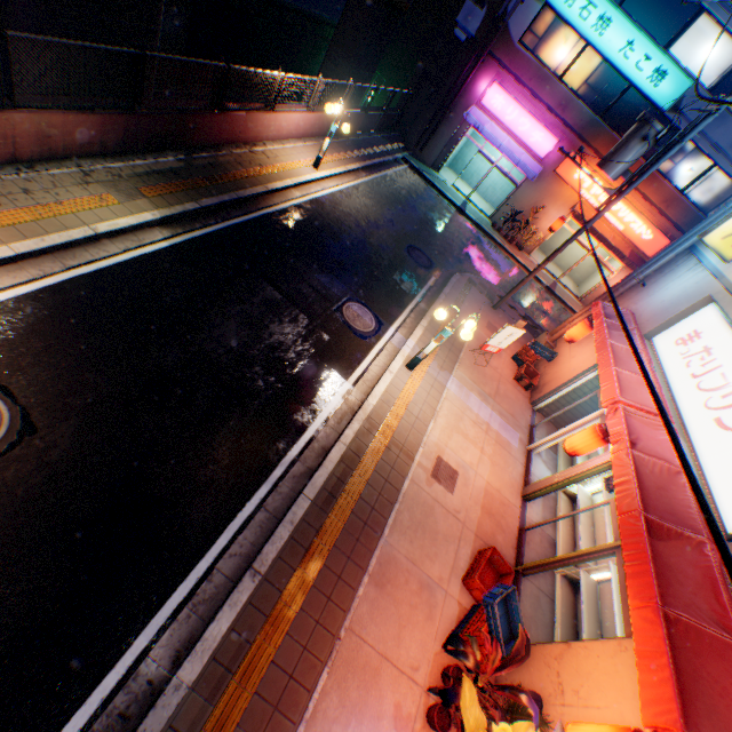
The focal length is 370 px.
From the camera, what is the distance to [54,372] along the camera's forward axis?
5594 mm

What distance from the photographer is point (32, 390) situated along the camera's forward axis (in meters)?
5.32

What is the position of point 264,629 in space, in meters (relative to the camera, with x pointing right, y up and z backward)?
(-1.38, -3.58, -4.97)

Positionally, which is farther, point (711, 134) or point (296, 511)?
point (711, 134)

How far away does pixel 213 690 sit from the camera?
4383 mm

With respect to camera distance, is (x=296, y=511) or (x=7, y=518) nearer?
(x=7, y=518)

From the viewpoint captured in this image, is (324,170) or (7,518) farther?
(324,170)

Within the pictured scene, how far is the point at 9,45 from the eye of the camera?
18.8 feet

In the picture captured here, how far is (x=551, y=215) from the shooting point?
69.1ft

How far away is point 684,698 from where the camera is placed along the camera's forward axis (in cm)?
357

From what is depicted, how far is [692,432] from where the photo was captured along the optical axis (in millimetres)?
6785

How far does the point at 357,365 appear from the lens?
925 centimetres

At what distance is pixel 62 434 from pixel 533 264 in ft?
77.2

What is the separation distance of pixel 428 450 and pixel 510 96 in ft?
65.3

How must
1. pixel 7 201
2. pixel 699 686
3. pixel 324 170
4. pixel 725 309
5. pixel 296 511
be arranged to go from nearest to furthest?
1. pixel 699 686
2. pixel 296 511
3. pixel 7 201
4. pixel 725 309
5. pixel 324 170

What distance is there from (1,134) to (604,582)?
1469cm

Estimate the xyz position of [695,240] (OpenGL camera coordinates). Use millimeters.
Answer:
(9473, 3596, -10508)

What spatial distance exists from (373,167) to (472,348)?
11.0 metres

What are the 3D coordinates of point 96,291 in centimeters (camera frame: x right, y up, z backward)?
(-493, 137, -670)

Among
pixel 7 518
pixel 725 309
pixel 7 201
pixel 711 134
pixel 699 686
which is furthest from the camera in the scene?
pixel 711 134

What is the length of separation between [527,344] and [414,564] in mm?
9239

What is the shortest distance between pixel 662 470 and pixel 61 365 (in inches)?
382

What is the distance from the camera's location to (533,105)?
61.3 feet
